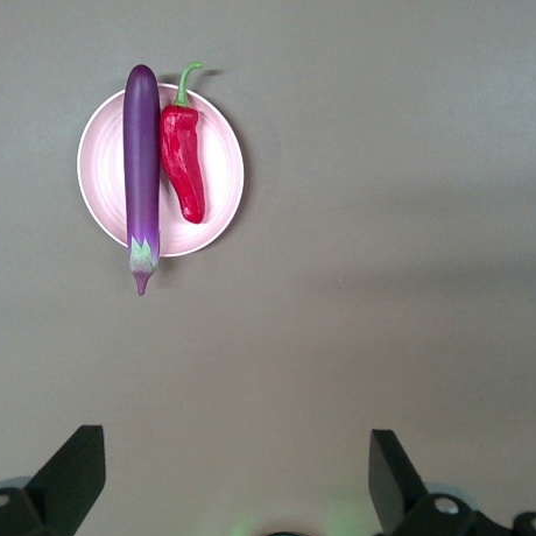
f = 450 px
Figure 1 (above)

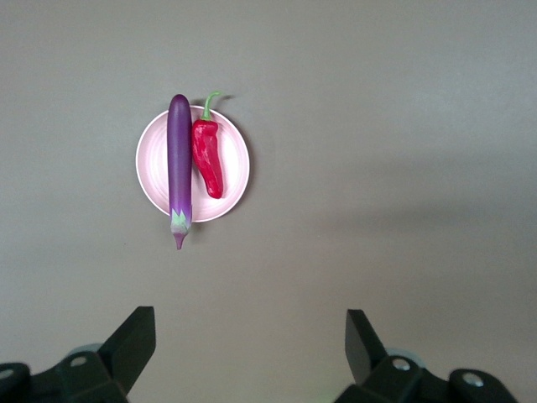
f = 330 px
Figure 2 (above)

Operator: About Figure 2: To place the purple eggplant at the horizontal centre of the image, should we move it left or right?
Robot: right
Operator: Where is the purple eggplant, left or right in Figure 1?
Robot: left
